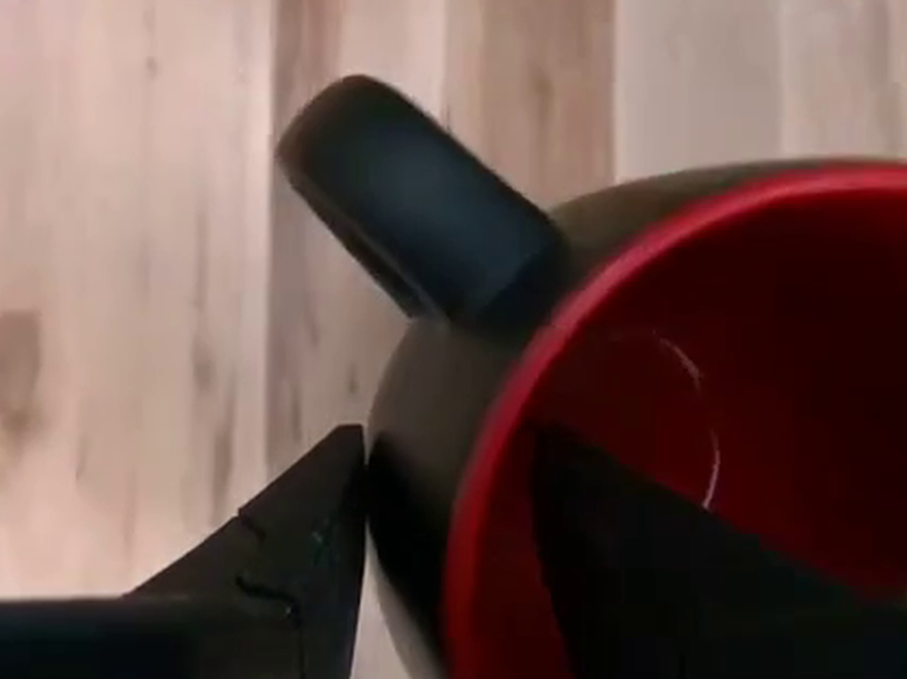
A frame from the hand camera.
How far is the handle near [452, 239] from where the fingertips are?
3.7 cm
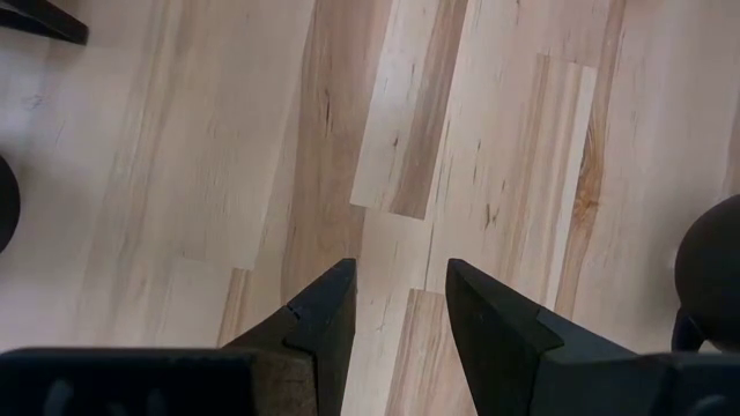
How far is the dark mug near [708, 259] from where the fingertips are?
18.3 cm
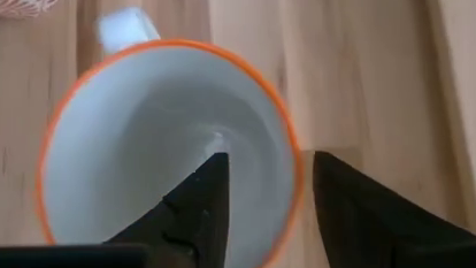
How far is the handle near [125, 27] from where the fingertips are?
16.2 cm
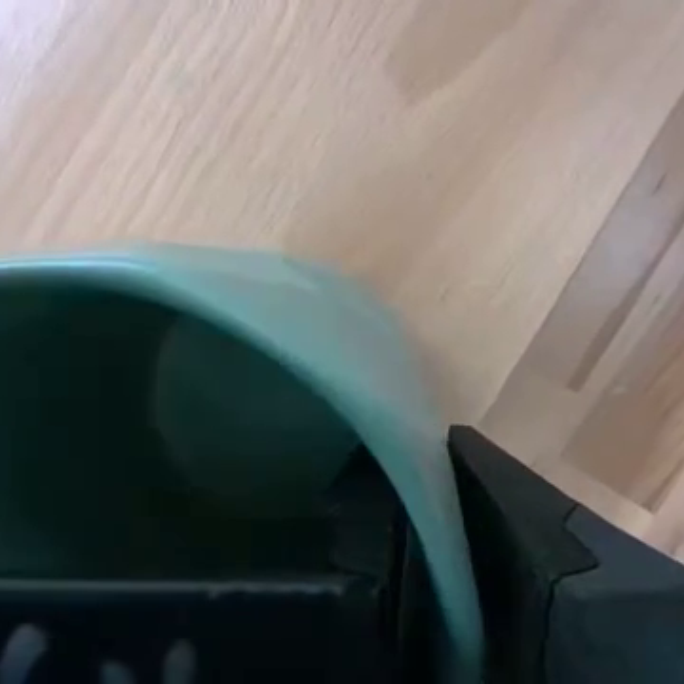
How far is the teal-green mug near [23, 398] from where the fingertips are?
7.9 cm
